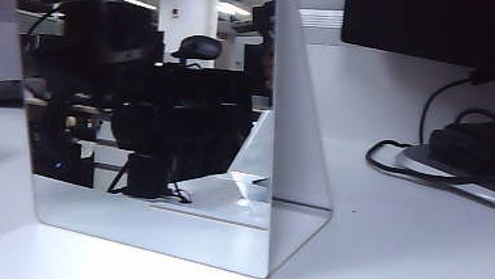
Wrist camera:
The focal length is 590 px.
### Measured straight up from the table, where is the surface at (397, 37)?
3.7 inches

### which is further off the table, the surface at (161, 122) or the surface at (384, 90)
the surface at (161, 122)

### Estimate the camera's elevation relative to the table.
7.6 inches

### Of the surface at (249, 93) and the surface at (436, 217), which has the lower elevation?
the surface at (436, 217)

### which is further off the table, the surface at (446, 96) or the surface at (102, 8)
the surface at (102, 8)

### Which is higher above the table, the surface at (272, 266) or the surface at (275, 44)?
the surface at (275, 44)

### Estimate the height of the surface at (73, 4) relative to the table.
6.0 inches

